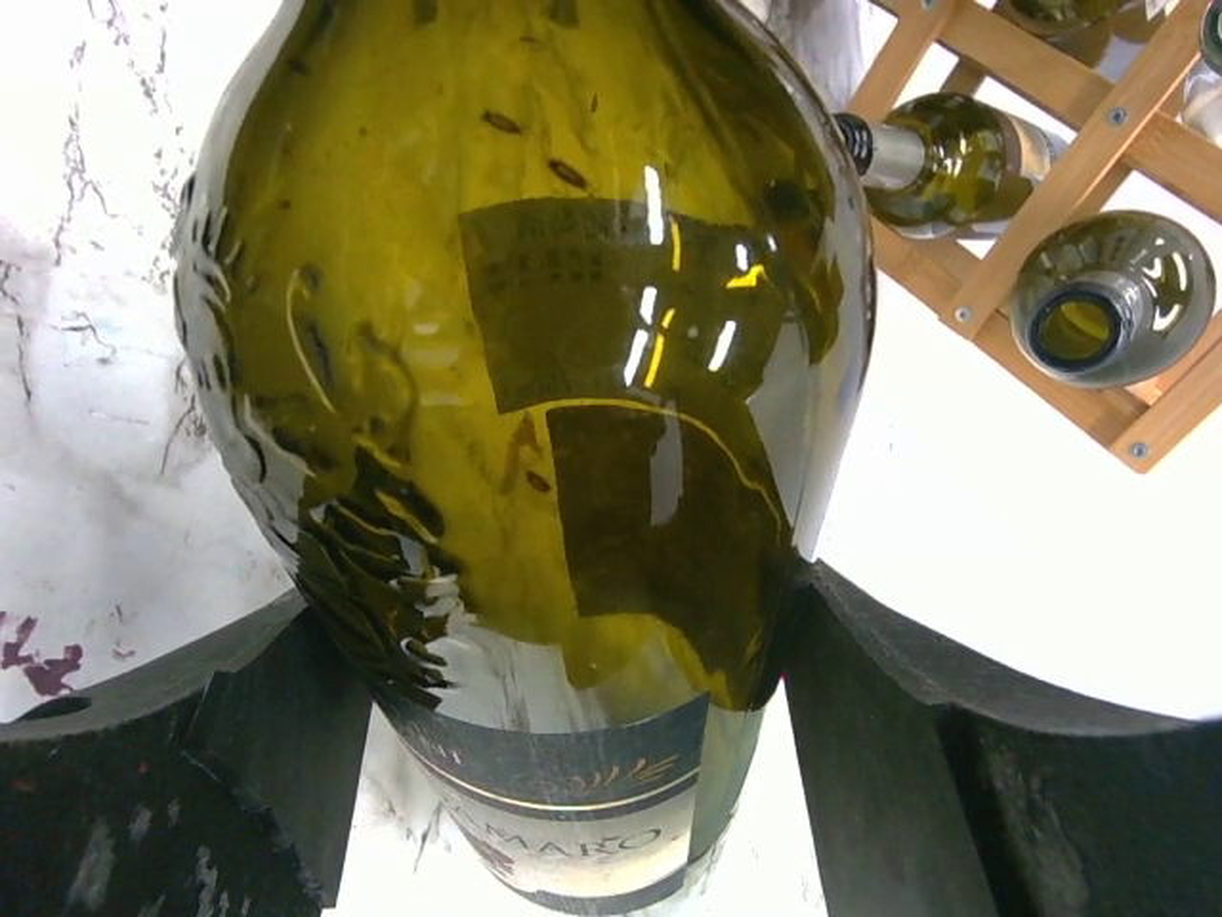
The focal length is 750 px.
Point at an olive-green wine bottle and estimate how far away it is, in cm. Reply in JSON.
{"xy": [948, 167], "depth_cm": 37.9}
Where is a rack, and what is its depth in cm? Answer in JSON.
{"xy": [1127, 125], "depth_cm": 32.5}
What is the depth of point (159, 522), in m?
0.162
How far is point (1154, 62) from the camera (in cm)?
31.4
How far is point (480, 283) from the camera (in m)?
0.063
